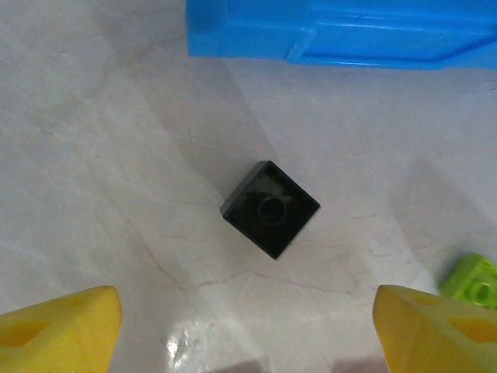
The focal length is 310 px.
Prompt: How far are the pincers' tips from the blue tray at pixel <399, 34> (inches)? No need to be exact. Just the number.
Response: 4

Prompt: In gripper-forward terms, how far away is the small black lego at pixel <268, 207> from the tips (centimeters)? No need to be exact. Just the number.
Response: 5

